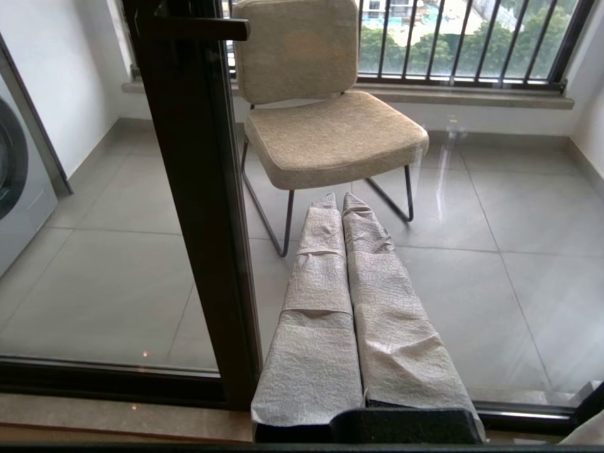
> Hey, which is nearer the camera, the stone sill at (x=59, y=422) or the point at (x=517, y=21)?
The stone sill at (x=59, y=422)
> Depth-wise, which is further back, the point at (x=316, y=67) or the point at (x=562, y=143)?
The point at (x=562, y=143)
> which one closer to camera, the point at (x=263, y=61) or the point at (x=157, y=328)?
The point at (x=157, y=328)
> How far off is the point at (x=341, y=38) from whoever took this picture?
Approx. 1.57 m
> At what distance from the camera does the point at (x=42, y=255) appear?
Approx. 1.54 m
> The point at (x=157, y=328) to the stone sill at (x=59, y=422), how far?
Approx. 0.35 m
